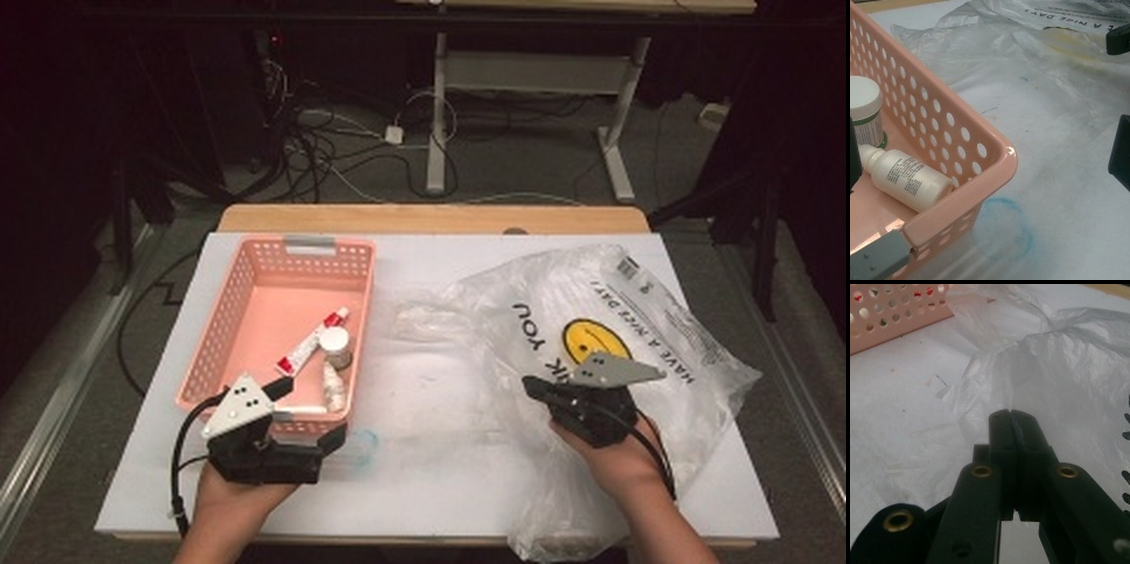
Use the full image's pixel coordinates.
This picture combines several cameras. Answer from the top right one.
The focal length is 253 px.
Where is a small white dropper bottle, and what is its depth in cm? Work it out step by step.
Location: (906, 177)
Edge pixels: (890, 193), (910, 157)
Apparent span = √((910 − 890)² + (193 − 157)²) = 41 px
Real span ≈ 2.8 cm
Depth = focal length × real span ÷ apparent span = 253 × 2.8 ÷ 41 = 17.3 cm
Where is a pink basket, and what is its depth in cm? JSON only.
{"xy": [959, 125], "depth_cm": 15.1}
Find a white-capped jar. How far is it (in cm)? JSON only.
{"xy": [855, 107], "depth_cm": 17.1}
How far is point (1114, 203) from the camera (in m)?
0.210
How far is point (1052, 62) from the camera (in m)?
0.365
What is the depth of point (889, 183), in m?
0.169
